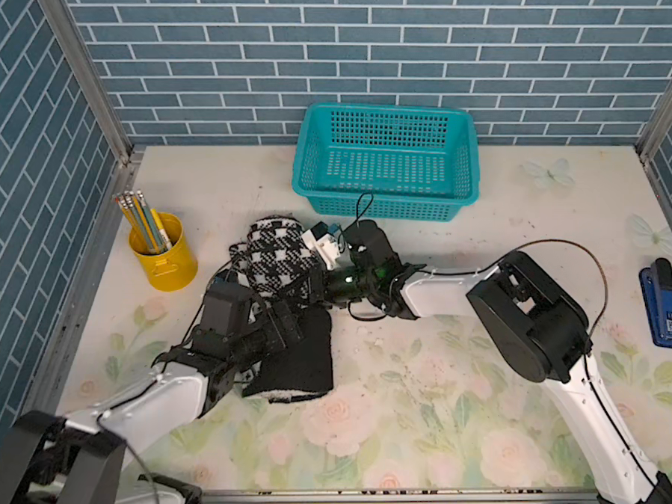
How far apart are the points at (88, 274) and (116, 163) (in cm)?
30.8
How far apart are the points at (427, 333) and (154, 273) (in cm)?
48.1
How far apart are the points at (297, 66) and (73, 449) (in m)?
0.806
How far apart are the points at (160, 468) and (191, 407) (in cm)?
29.1
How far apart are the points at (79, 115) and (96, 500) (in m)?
0.870
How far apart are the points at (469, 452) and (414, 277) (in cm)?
28.2
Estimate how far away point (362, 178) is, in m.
1.179
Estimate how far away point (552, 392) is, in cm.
63.5
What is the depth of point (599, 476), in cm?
66.3
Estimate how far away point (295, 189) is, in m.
1.030
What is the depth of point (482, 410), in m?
0.871
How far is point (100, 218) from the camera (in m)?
1.167
